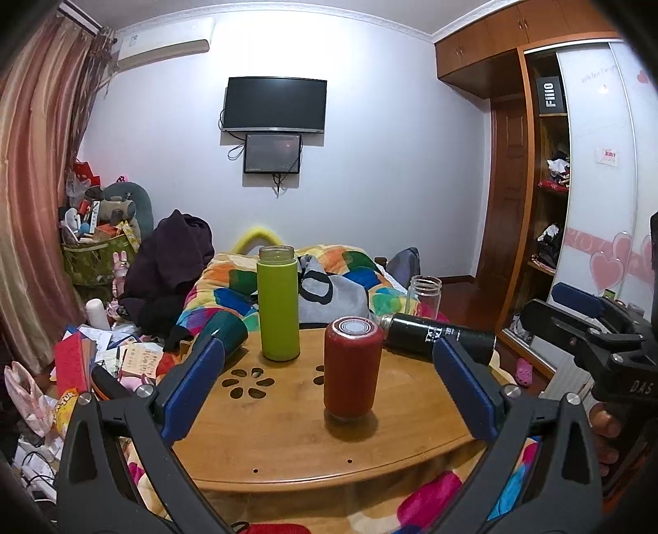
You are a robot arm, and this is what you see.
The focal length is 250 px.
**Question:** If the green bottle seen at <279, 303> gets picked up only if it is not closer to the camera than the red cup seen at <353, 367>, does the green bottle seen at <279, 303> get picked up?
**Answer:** Yes

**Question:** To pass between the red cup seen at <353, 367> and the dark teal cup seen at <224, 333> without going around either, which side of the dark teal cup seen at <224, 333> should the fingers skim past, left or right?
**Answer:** Right

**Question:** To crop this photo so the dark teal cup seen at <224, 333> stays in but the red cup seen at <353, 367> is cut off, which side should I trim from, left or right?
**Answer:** Right

